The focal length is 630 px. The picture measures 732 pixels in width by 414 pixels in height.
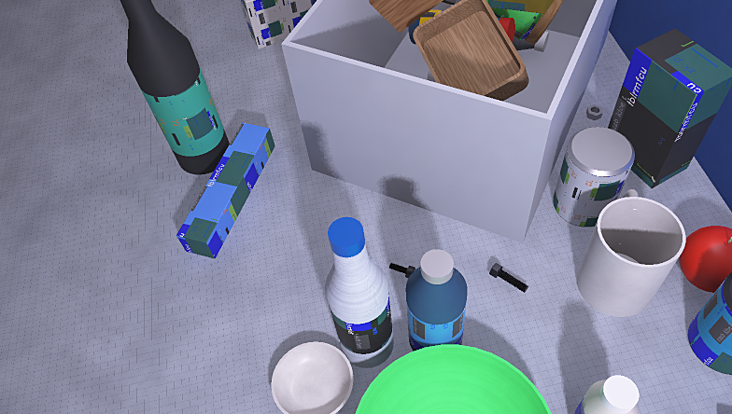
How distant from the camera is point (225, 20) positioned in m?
1.070

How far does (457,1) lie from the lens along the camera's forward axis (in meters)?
0.918

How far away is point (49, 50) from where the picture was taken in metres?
1.059

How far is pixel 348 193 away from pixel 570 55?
412mm

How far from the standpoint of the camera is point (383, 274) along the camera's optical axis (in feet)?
1.945

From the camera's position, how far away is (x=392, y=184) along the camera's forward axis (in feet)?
2.621

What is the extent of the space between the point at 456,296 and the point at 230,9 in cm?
72.6

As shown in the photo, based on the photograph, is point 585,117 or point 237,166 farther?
point 585,117

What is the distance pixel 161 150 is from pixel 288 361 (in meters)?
0.393

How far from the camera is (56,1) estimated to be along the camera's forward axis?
1.139 metres

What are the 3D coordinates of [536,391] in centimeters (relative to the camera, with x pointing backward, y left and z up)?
(-60.6, -16.6, -17.9)

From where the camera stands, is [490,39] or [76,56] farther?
[76,56]

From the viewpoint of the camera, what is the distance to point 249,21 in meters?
0.985

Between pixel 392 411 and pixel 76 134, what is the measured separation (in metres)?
0.632

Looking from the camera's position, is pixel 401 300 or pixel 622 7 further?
pixel 622 7

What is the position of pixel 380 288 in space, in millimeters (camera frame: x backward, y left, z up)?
(-581, -13, -76)

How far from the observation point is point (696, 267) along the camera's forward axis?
26.65 inches
